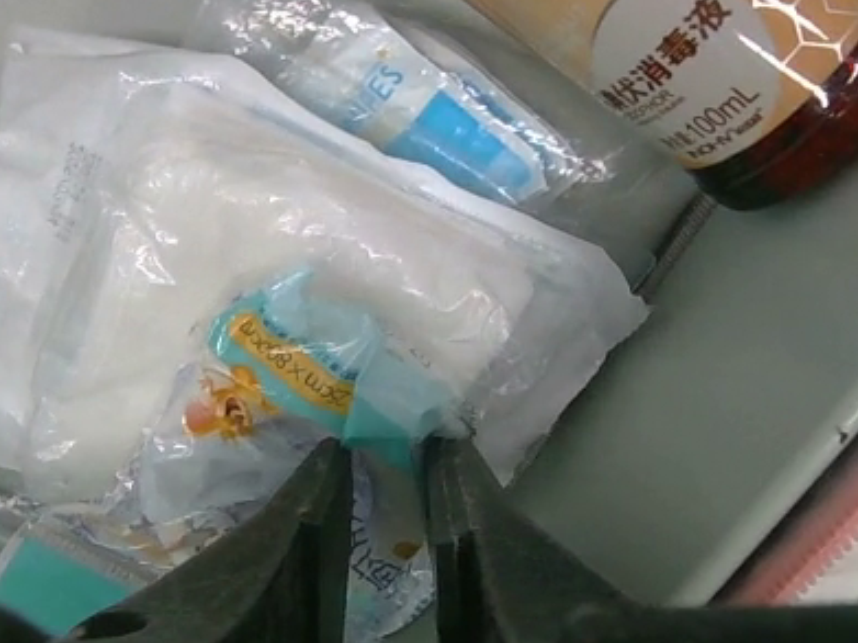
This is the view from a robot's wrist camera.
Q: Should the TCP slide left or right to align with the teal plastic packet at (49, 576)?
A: Going by the photo, left.
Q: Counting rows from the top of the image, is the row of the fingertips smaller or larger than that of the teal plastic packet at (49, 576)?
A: The row number is smaller for the fingertips.
